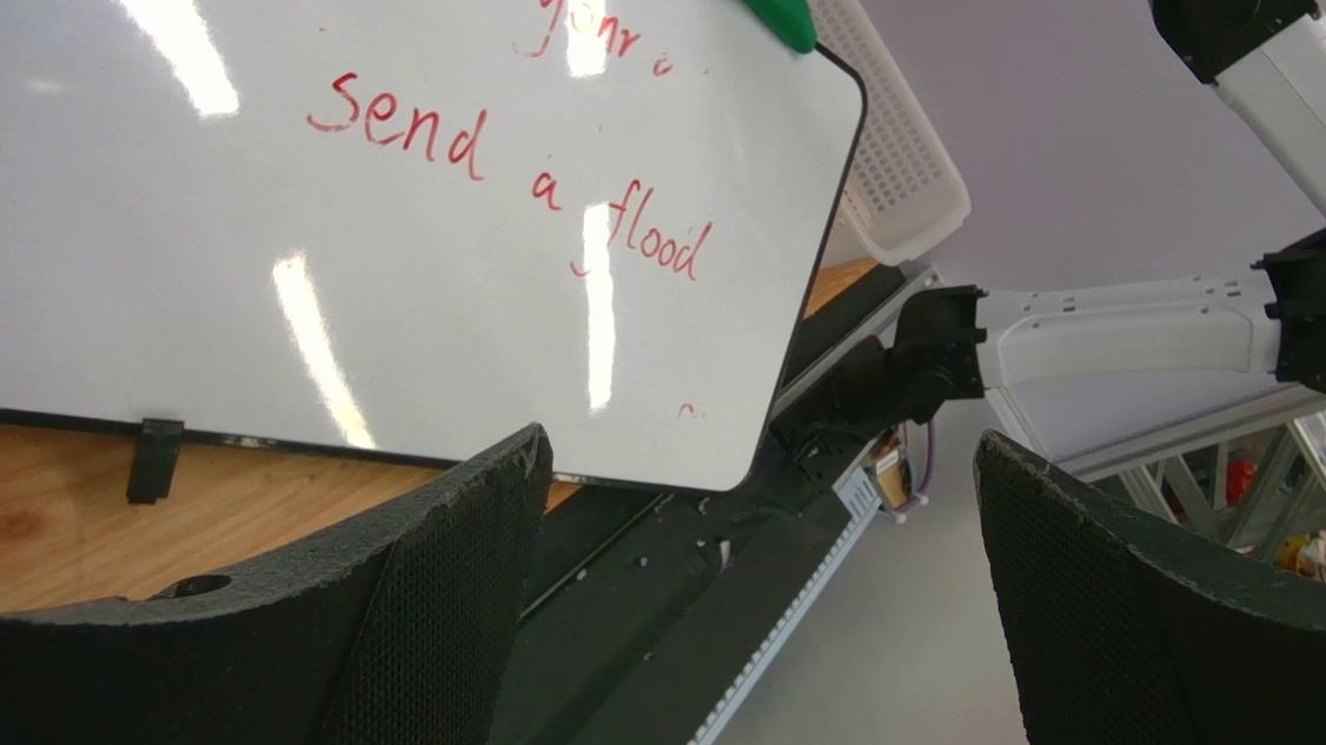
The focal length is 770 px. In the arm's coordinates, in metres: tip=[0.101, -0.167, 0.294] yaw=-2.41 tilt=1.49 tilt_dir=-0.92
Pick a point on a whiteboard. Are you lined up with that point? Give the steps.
Whiteboard: at (426, 151)
Where the gripper would land if it went straight down: (304, 655)
Error right in the picture: about -0.041 m, ignoring height (the point only appears right of the landing spot because of the viewpoint)
Error up in the picture: about 0.194 m
Picture right, in the arm's axes = (cos(yaw), sin(yaw)) = (cos(-2.41), sin(-2.41)) = (-0.744, -0.668)
Picture up, in the arm's axes = (-sin(yaw), cos(yaw)) = (0.668, -0.744)
Move = error right * picture right + error up * picture up = -0.041 * (-0.744, -0.668) + 0.194 * (0.668, -0.744) = (0.160, -0.117) m
New position = tip + move = (0.101, -0.167) + (0.160, -0.117) = (0.261, -0.284) m
Distance to move = sqrt(0.160^2 + (-0.117)^2) = 0.198 m
Lined up (within 0.02 m)? 0.198 >= 0.02, so no
